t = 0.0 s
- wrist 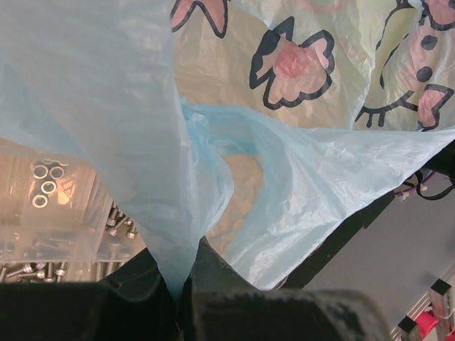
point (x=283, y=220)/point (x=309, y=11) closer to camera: point (x=283, y=220)
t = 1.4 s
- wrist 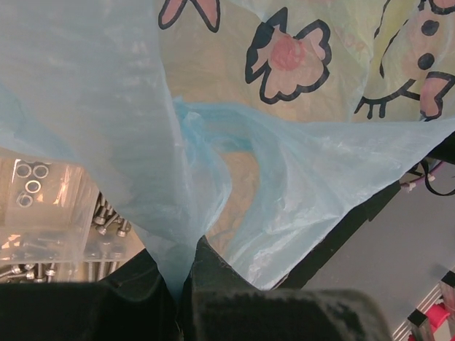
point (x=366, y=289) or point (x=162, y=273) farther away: point (x=366, y=289)
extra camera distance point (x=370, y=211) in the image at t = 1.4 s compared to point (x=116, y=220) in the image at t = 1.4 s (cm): 19.8
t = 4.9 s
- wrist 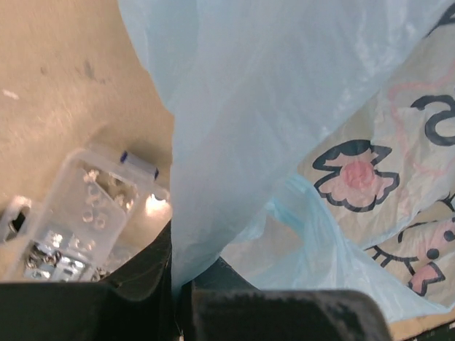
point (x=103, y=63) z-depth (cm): 19.5
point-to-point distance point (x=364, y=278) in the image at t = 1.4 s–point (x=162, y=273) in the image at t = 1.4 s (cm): 50.2
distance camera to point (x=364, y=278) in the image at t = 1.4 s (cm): 50.4
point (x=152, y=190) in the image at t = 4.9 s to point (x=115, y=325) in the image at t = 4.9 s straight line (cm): 16.8
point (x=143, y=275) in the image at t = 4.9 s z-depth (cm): 7.8
